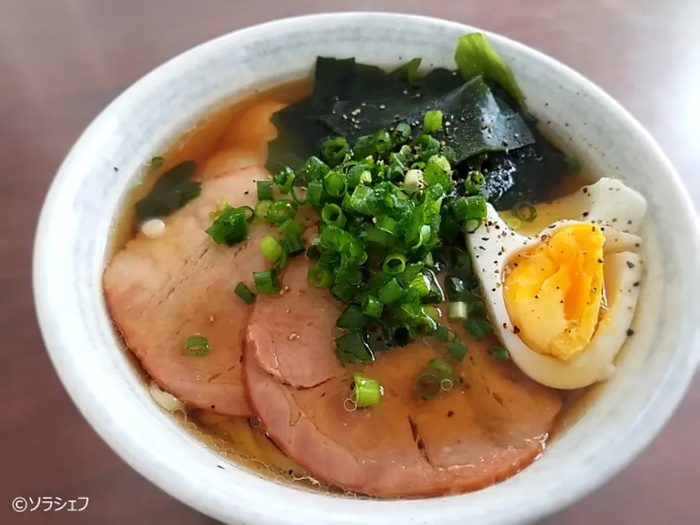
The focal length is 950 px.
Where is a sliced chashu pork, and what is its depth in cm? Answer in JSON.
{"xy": [401, 422], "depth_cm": 24.7}
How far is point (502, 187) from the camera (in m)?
0.284
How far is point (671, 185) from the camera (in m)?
0.260
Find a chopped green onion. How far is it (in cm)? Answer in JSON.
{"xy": [229, 227], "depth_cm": 26.4}
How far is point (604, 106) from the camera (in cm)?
28.1
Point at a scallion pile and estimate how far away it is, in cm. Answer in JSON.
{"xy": [375, 235], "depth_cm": 24.6}
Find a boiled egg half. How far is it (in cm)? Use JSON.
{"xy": [564, 284], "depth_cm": 25.2}
